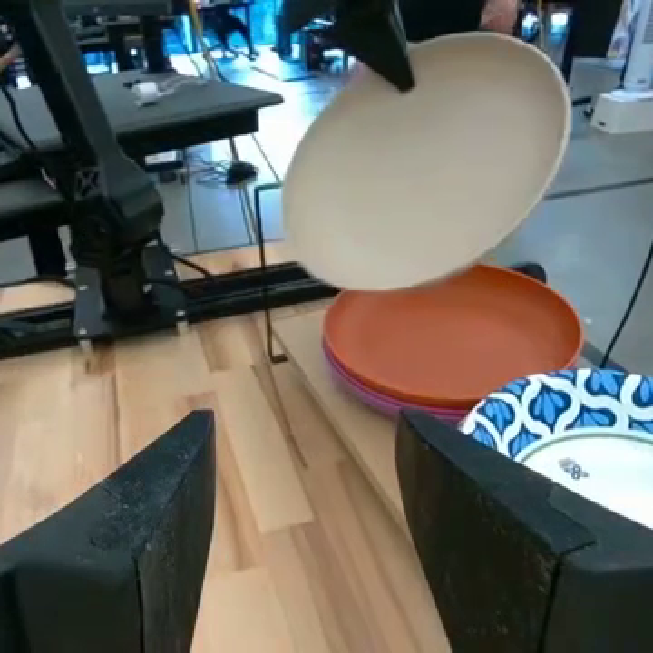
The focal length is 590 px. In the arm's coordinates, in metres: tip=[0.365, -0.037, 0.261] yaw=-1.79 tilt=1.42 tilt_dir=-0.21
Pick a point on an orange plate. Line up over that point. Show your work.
Orange plate: at (461, 338)
Going straight down, the gripper lands: below the picture
Error right in the picture ≈ 0.143 m
Error up in the picture ≈ 0.336 m
Picture right, in the arm's axes = (cos(yaw), sin(yaw)) = (cos(-1.79), sin(-1.79)) = (-0.217, -0.976)
Picture up, in the arm's axes = (-sin(yaw), cos(yaw)) = (0.976, -0.217)
Move = error right × picture right + error up × picture up = 0.143 × (-0.217, -0.976) + 0.336 × (0.976, -0.217) = (0.297, -0.212) m
Goal = tip + move = (0.365, -0.037) + (0.297, -0.212) = (0.662, -0.249) m
Length of the move = √(0.297² + (-0.212)²) = 0.365 m
Lined up before the move (within 0.02 m)? 0.365 ≥ 0.02, so no
